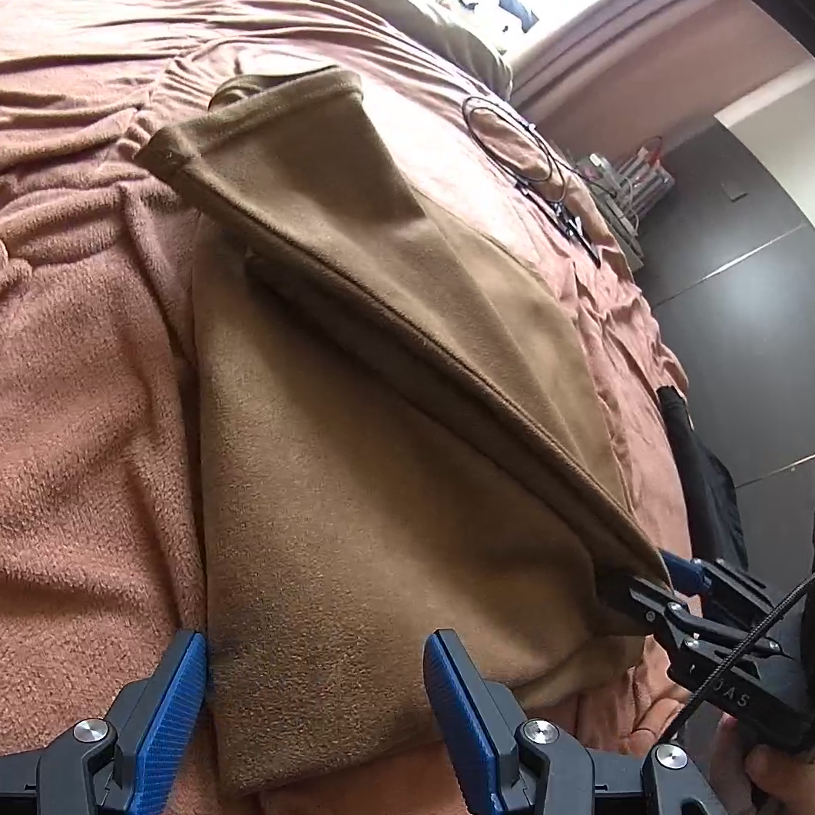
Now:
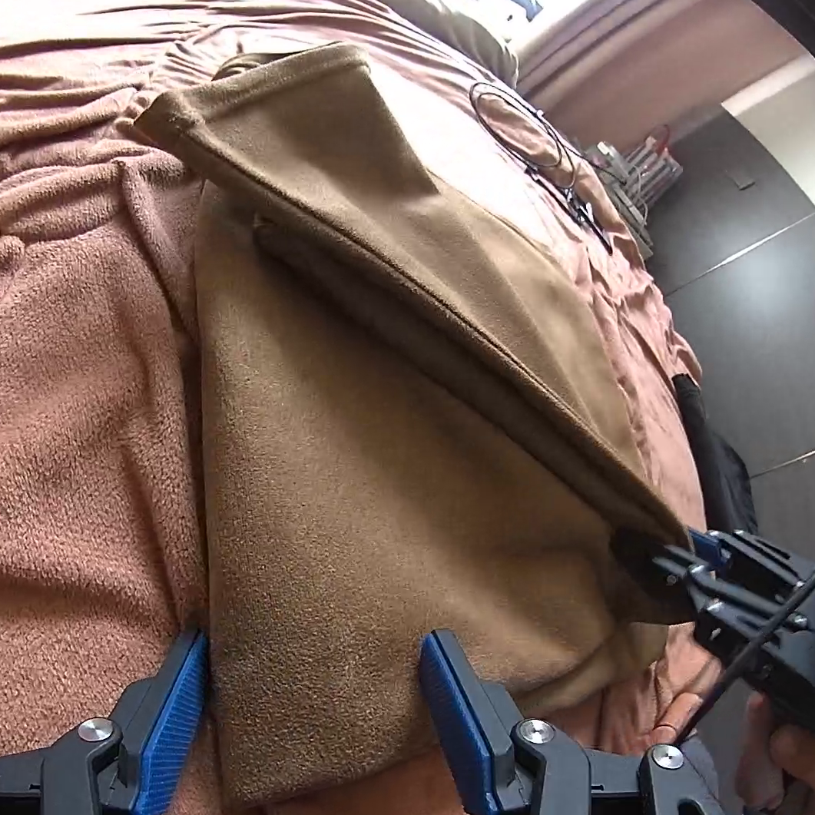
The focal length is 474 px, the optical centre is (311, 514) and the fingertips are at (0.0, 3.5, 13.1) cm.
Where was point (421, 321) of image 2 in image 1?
[401, 349]
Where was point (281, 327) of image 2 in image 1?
[272, 355]
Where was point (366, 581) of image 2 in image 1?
[353, 585]
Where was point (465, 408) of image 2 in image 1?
[445, 431]
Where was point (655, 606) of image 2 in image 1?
[630, 623]
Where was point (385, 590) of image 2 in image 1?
[371, 593]
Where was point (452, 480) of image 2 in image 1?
[433, 496]
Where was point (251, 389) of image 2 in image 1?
[245, 412]
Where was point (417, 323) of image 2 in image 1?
[398, 350]
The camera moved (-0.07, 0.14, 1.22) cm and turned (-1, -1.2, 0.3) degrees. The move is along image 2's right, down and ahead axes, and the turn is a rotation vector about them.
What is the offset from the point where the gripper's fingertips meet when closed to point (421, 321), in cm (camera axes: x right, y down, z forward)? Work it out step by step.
Same point in image 1: (401, 349)
Lens distortion: too large to triangulate
Depth ≈ 14.1 cm
Right of the camera ≈ 3.5 cm
Down from the camera ≈ -6.2 cm
From the fingertips = (right, down, depth) − fingertips = (3.5, -6.2, 14.1) − (0.0, 3.5, 13.1) = (3.5, -9.7, 1.0) cm
Is that point where the fingertips would close? no
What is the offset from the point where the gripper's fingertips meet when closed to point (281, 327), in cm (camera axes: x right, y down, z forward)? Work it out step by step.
Same point in image 1: (272, 355)
Lens distortion: too large to triangulate
Depth ≈ 13.2 cm
Right of the camera ≈ -0.9 cm
Down from the camera ≈ -5.5 cm
From the fingertips = (right, down, depth) − fingertips = (-0.9, -5.5, 13.2) − (0.0, 3.5, 13.1) = (-0.9, -9.0, 0.1) cm
Is that point where the fingertips would close? no
